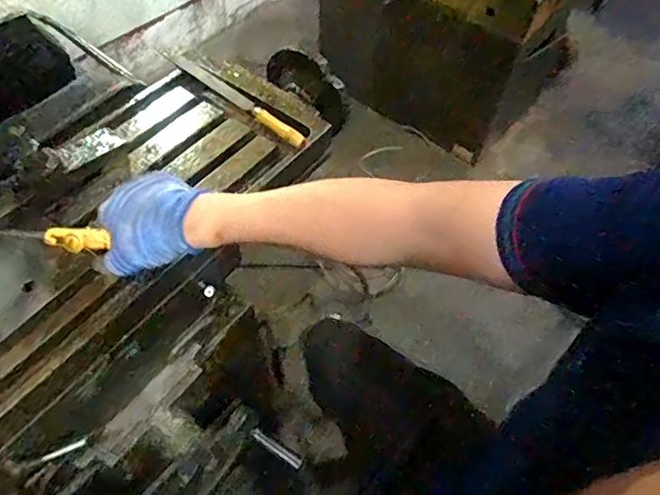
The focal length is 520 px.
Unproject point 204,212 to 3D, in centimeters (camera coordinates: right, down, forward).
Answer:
(-10.9, -3.0, 45.1)

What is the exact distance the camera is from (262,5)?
233.9 centimetres

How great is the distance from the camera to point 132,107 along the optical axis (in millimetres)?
703

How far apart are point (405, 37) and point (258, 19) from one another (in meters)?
0.865

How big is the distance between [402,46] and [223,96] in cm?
116.7

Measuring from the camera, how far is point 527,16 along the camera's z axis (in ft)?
4.990

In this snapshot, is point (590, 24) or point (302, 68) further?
point (590, 24)

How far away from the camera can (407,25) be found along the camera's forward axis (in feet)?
5.351

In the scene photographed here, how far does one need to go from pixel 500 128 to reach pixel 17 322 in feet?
5.572

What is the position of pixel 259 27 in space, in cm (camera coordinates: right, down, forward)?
(-30.0, -93.5, 221.4)

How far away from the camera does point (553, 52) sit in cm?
171.0

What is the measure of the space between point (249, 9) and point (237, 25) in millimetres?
193

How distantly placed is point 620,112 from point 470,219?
5.945ft

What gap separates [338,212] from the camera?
431 mm

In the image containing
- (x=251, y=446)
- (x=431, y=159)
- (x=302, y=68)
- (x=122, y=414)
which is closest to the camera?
(x=122, y=414)

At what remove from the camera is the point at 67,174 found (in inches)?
22.30

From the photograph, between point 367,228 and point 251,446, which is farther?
point 251,446

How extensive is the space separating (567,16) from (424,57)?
1.475 feet

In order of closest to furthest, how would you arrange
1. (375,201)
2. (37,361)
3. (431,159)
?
(375,201) < (37,361) < (431,159)

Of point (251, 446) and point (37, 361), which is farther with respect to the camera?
point (251, 446)

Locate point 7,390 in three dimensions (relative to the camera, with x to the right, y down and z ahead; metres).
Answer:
(-0.305, 0.135, 0.491)

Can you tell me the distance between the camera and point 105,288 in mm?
536

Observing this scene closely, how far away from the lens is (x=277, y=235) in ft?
1.460
